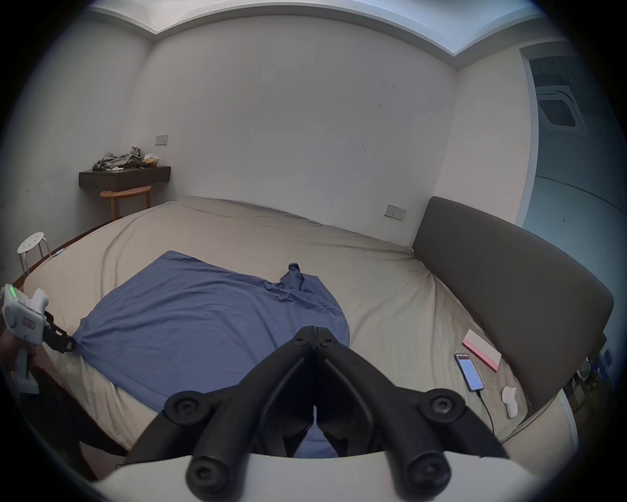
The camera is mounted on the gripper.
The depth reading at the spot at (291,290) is 59 cm.
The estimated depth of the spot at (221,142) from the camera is 120 cm.
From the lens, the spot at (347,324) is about 51 cm away.
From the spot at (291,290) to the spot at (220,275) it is 25 cm.
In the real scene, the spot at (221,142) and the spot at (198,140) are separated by 24 cm, point to point.
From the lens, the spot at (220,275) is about 57 cm away.
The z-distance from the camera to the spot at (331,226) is 145 cm.
